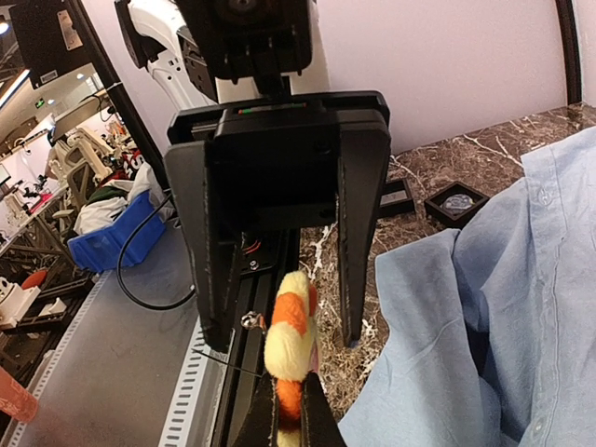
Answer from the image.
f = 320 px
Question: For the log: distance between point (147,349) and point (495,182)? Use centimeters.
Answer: 58.1

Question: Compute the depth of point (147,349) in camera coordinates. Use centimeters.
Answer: 41.5

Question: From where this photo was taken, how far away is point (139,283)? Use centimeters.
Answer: 58.2

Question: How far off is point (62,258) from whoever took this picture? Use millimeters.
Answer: 2802

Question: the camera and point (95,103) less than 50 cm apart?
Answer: No.

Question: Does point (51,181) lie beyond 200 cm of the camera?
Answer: Yes.

